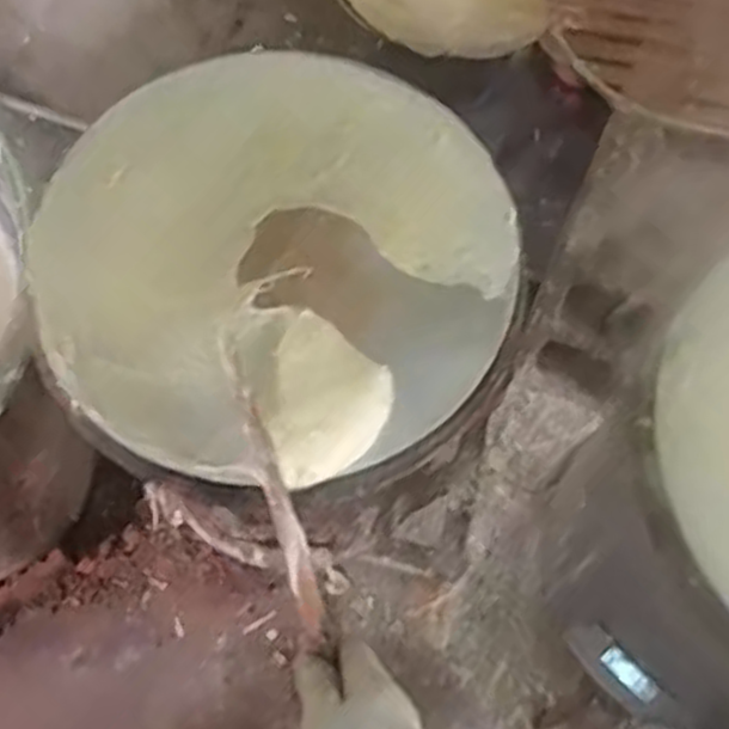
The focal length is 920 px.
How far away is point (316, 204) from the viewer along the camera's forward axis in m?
0.747

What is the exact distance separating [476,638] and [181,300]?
90.1 cm

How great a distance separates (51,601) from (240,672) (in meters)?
0.315

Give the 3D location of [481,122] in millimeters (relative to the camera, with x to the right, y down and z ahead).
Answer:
(184, -391, 1471)

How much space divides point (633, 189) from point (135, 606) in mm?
949

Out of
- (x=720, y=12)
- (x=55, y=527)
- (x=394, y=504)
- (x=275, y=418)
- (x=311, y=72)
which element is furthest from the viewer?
(x=55, y=527)

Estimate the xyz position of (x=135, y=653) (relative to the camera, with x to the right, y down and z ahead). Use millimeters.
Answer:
(-352, 437, 1411)

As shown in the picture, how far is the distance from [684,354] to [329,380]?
27.3 centimetres

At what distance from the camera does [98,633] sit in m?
1.419

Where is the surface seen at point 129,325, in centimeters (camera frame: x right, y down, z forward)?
(-18.9, -3.2, 72.2)

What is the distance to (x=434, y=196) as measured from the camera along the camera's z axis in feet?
2.518

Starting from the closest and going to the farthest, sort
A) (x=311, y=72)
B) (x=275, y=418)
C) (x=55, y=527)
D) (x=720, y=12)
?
1. (x=275, y=418)
2. (x=311, y=72)
3. (x=720, y=12)
4. (x=55, y=527)

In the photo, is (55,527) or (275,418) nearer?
(275,418)

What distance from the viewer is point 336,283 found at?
72.5 centimetres

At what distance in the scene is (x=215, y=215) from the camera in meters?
0.747

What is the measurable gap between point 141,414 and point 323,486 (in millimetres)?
150

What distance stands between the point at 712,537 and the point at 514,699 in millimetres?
827

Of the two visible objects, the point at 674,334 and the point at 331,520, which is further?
the point at 331,520

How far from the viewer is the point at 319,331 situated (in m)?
0.709

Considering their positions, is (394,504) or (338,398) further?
(394,504)

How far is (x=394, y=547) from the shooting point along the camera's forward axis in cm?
115.7

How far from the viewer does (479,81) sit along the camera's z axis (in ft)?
4.753

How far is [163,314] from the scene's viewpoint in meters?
0.725
